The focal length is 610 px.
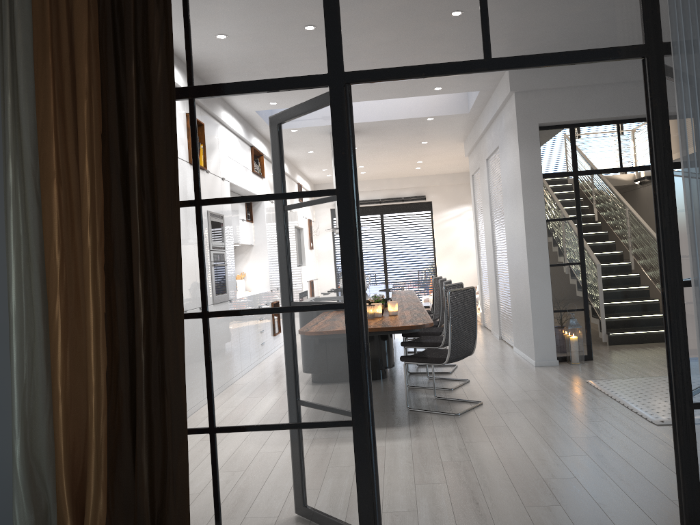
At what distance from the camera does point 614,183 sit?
12.3m

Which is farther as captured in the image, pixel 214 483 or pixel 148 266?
pixel 214 483

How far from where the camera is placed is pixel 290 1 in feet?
9.08

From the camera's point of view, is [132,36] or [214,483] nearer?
[132,36]

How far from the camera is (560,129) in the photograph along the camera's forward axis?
6.95 metres

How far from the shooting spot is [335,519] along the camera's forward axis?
2.70 m

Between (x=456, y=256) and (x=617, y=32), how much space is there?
12.6 metres

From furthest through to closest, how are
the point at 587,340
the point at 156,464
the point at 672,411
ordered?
the point at 587,340
the point at 672,411
the point at 156,464

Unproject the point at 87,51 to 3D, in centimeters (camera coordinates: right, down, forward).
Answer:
(-109, -81, 252)

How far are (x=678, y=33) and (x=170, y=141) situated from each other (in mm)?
2048

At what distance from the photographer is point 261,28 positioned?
2.77 m

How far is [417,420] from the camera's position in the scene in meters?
4.85

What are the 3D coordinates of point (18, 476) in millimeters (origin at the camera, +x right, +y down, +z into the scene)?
(-1334, 925, 2442)

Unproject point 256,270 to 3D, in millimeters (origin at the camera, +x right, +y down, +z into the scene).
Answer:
(-427, 108, 2752)

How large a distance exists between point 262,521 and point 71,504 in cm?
81

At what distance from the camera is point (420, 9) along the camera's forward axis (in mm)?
2722

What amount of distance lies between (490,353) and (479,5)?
5798 mm

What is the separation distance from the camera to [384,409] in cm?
525

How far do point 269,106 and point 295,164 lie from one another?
0.29 m

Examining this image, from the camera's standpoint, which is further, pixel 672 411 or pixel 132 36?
pixel 672 411

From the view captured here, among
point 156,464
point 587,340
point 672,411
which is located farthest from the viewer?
point 587,340

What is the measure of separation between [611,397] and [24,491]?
444 centimetres

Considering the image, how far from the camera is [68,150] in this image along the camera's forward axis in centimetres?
252
